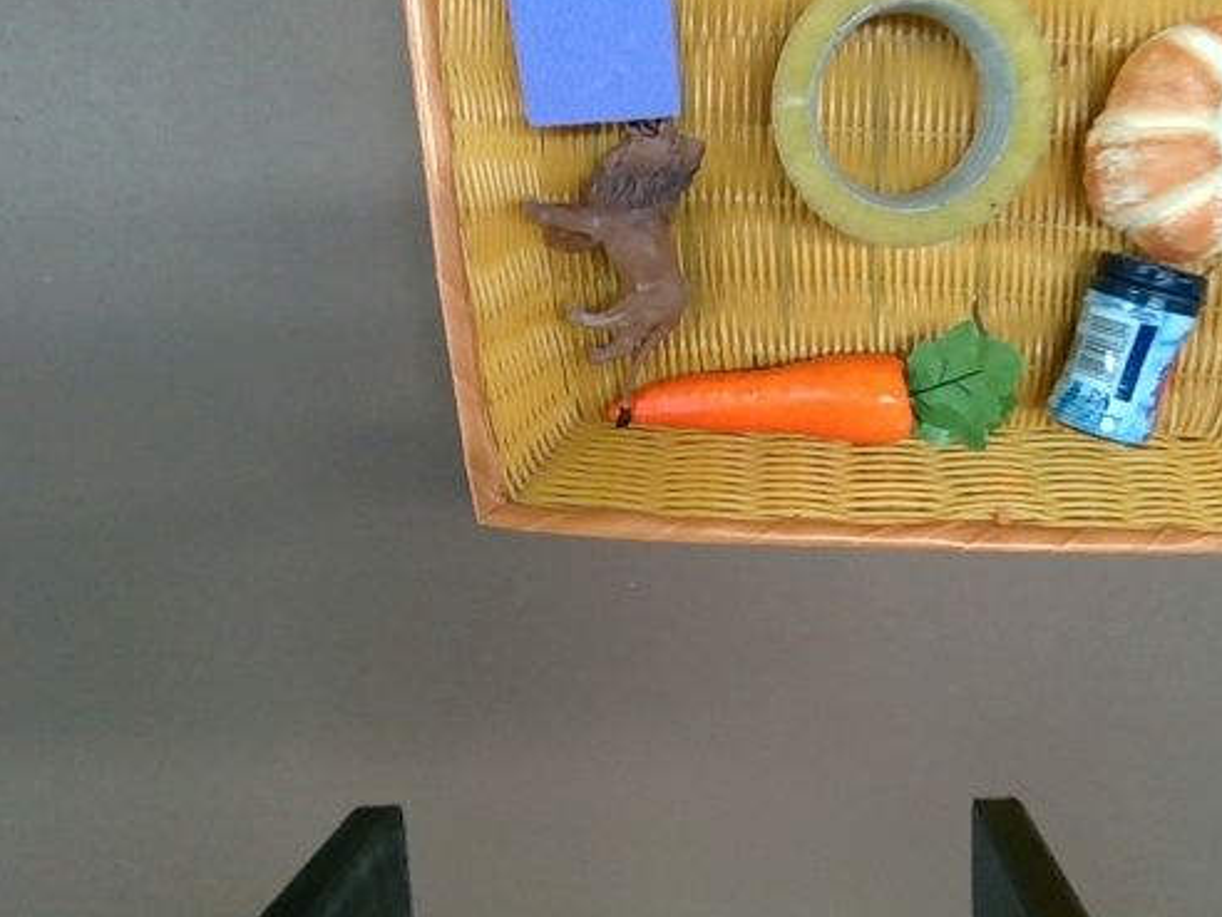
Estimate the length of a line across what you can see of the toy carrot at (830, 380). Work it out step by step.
Actual size ≈ 15.3 cm
Endpoints: (682, 377), (1017, 384)
Size in pixels = √((1017 - 682)² + (384 - 377)²) = 335 px
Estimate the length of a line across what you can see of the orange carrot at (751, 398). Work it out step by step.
Actual size ≈ 12.8 cm
Endpoints: (634, 398), (910, 398)
Size in pixels = 910 - 634 = 276 px
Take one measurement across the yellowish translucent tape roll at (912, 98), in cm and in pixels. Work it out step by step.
Actual size ≈ 10.9 cm
Endpoints: (776, 98), (1051, 98)
Size in pixels = 1051 - 776 = 275 px
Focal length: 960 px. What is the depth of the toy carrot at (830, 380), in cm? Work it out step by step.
Depth = focal length × actual size / size in pixels = 960 × 15.3 / 335 = 43.8 cm
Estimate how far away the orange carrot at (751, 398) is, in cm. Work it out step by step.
Depth = focal length × actual size / size in pixels = 960 × 12.8 / 276 = 44.5 cm
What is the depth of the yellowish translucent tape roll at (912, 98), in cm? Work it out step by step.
Depth = focal length × actual size / size in pixels = 960 × 10.9 / 275 = 38.1 cm
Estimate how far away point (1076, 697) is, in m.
0.512
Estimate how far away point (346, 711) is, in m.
0.520
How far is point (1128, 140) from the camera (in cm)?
38.9
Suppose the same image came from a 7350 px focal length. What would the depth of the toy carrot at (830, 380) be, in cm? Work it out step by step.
Depth = focal length × actual size / size in pixels = 7350 × 15.3 / 335 = 335.7 cm
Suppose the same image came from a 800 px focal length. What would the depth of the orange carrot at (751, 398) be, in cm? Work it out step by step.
Depth = focal length × actual size / size in pixels = 800 × 12.8 / 276 = 37.1 cm
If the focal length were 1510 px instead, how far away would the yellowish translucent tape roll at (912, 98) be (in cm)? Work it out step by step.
Depth = focal length × actual size / size in pixels = 1510 × 10.9 / 275 = 59.9 cm
